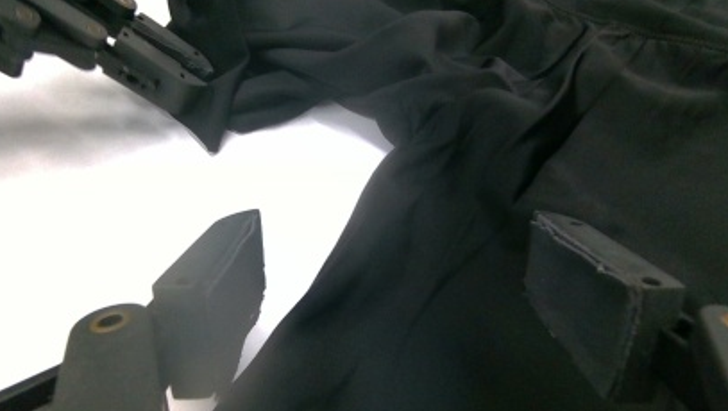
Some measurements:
I want to know how far the spot at pixel (204, 326) is from the camera. Give it in m.

Approximately 0.064 meters

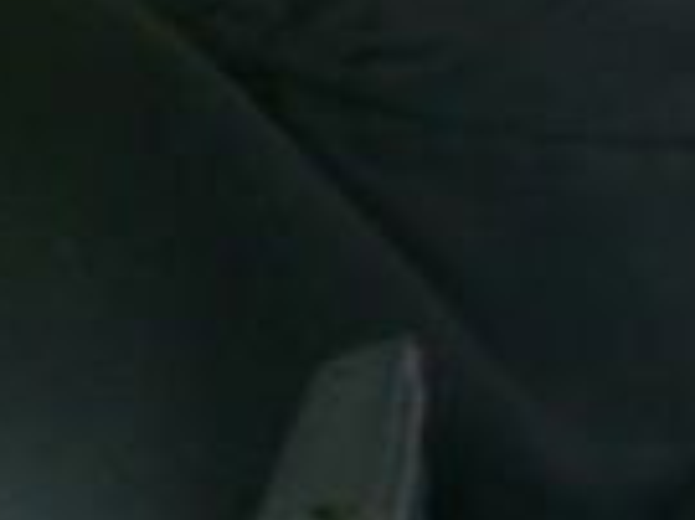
I want to know how far the spot at pixel (172, 229) is from the camera. Give it in m.

Approximately 0.139 meters

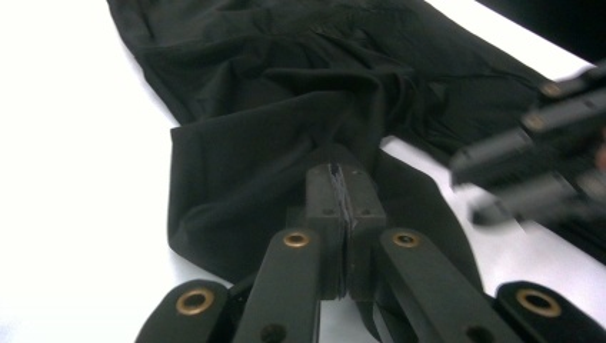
I want to know how far the spot at pixel (115, 290) is from the camera. Give it in m.

Approximately 0.144 meters

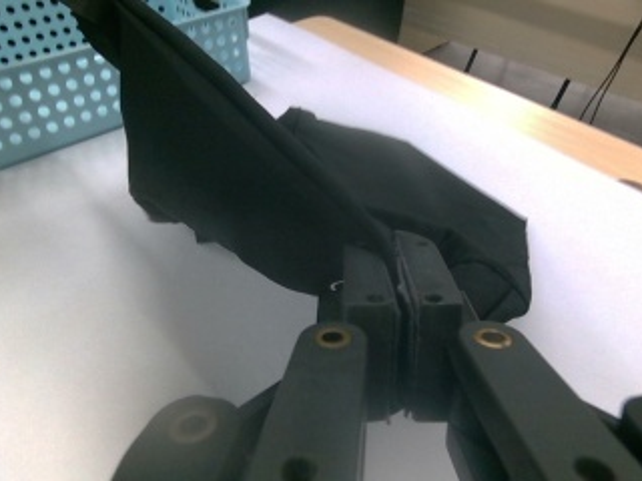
I want to know how far the spot at pixel (35, 315) is from the camera. Give it in m.

Approximately 0.287 meters

